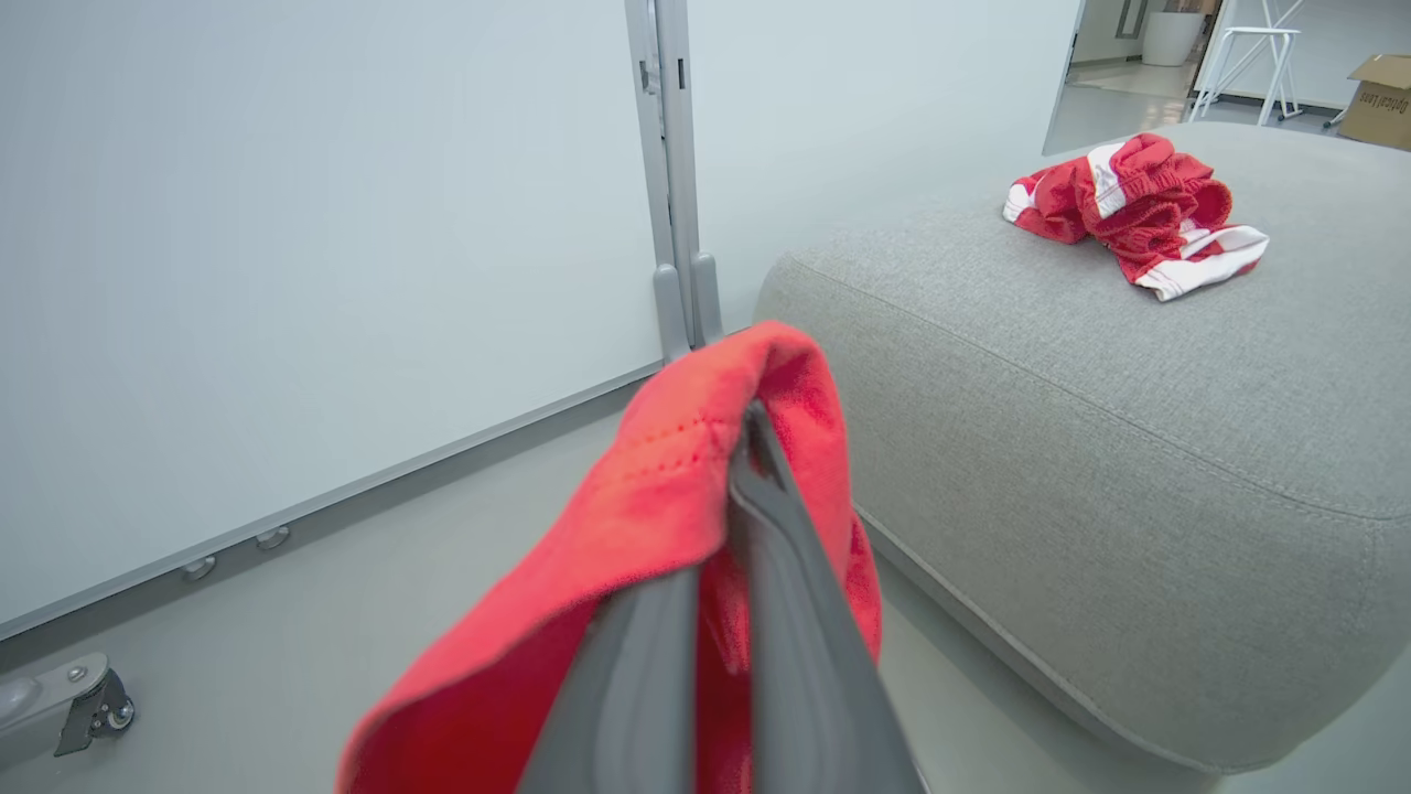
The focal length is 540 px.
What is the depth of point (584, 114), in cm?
63.8
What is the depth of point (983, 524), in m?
0.418
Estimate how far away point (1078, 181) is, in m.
0.435
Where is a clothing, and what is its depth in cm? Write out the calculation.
Position in the image: (1133, 194)
Opposite edges: (1117, 257), (1174, 149)
Span in the image = sqrt((1174 - 1117)^2 + (257 - 149)^2) = 122 px
True span: about 9.4 cm
Depth = focal length * true span / span in the image = 540 * 9.4 / 122 = 41.6 cm
